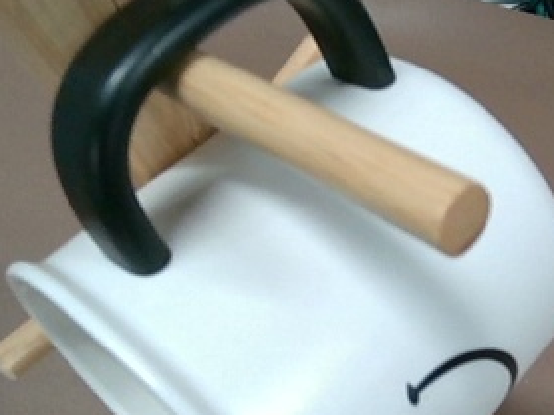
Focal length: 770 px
In camera coordinates, point (203,74) has a depth of twelve centimetres.
The estimated depth of point (239,302) from the camera is thirteen centimetres.
Looking through the camera, point (189,382) is about twelve centimetres away.
Measured from the camera, the closer of point (326,80) and point (326,368) is point (326,368).
The distance from the camera to point (106,211) is twelve centimetres.
From the viewpoint of this photo, point (547,257) is fourteen centimetres away.
The distance from point (189,382) to point (326,80) is seven centimetres.
From point (239,302) to point (547,257) it is six centimetres.
